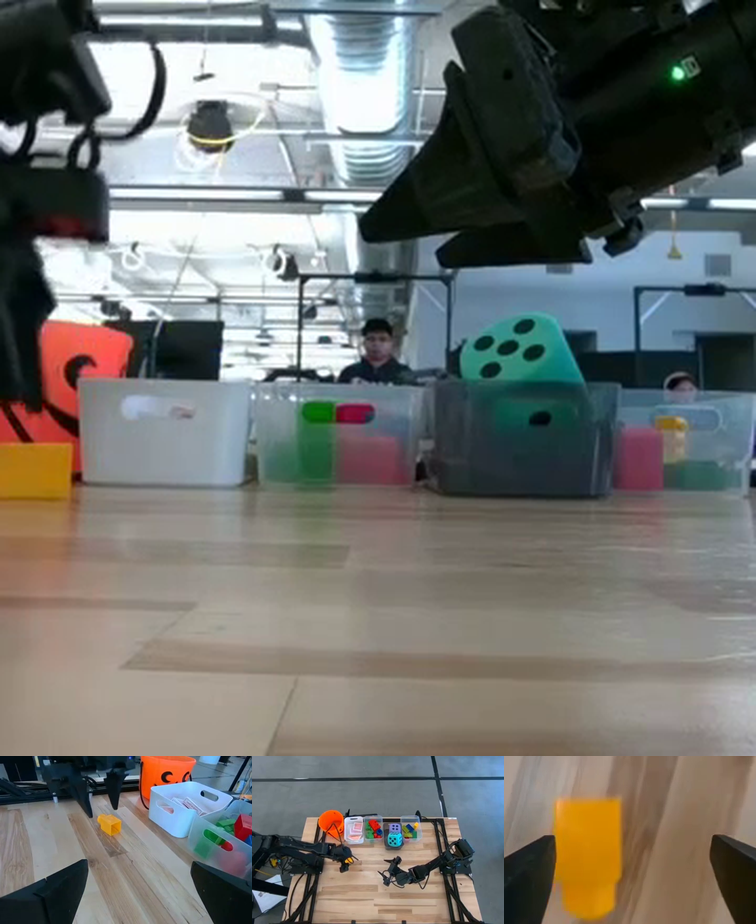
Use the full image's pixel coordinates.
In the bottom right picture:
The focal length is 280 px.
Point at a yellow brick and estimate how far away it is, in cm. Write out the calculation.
Pixel: (586, 853)
Opposite edges: (587, 798), (587, 919)
Apparent size = 919 − 798 = 121 px
Physical size ≈ 5.8 cm
Distance = focal length × physical size / apparent size = 280 × 5.8 / 121 = 13.4 cm
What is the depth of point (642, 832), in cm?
16.3
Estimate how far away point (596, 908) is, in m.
0.134
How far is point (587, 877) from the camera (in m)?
0.133
